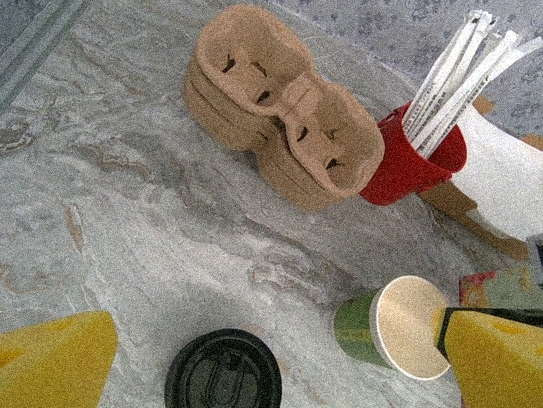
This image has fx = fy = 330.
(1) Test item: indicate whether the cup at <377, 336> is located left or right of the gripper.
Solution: Right
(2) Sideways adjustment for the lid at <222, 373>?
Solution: 4.8 centimeters left
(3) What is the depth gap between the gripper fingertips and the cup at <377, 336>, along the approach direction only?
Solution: 13.6 centimeters
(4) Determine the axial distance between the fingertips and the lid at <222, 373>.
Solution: 12.5 centimeters
